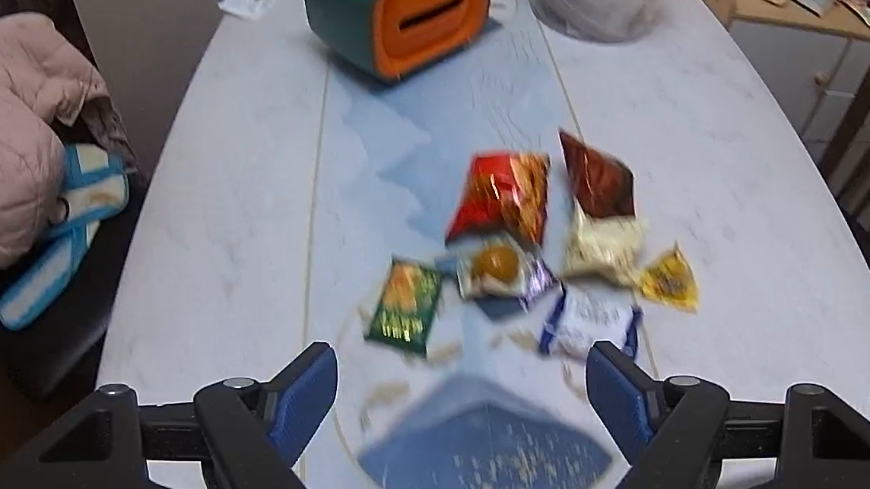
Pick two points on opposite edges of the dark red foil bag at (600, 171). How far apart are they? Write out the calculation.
Actual size ~ 5.6 cm
Opposite edges: (569, 179), (627, 166)
Size in the image = sqrt((627 - 569)**2 + (179 - 166)**2) = 59 px
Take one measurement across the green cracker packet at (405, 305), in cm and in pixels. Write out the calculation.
Actual size ~ 4.8 cm
Opposite edges: (380, 298), (435, 314)
Size in the image = sqrt((435 - 380)**2 + (314 - 298)**2) = 57 px
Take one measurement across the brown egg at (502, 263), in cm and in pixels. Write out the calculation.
Actual size ~ 4.0 cm
Opposite edges: (474, 258), (519, 266)
Size in the image = sqrt((519 - 474)**2 + (266 - 258)**2) = 46 px
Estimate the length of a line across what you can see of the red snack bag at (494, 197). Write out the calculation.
Actual size ~ 7.6 cm
Opposite edges: (463, 196), (546, 199)
Size in the image = sqrt((546 - 463)**2 + (199 - 196)**2) = 83 px
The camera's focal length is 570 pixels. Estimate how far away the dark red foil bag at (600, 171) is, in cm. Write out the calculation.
Distance = focal length * actual size / size in the image = 570 * 5.6 / 59 = 54.1 cm
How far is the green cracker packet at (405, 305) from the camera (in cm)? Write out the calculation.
Distance = focal length * actual size / size in the image = 570 * 4.8 / 57 = 48.0 cm
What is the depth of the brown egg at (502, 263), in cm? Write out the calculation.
Distance = focal length * actual size / size in the image = 570 * 4.0 / 46 = 49.6 cm
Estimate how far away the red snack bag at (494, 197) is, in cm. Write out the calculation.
Distance = focal length * actual size / size in the image = 570 * 7.6 / 83 = 52.2 cm
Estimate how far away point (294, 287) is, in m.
0.490
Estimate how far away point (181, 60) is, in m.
1.158
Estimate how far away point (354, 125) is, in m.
0.623
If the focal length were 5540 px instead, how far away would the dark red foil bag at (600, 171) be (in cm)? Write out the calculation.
Distance = focal length * actual size / size in the image = 5540 * 5.6 / 59 = 525.8 cm
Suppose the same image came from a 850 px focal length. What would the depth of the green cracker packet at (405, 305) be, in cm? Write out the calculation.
Distance = focal length * actual size / size in the image = 850 * 4.8 / 57 = 71.6 cm
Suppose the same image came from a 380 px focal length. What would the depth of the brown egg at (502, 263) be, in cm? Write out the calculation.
Distance = focal length * actual size / size in the image = 380 * 4.0 / 46 = 33.0 cm
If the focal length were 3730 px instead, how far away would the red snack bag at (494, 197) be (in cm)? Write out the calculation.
Distance = focal length * actual size / size in the image = 3730 * 7.6 / 83 = 341.5 cm
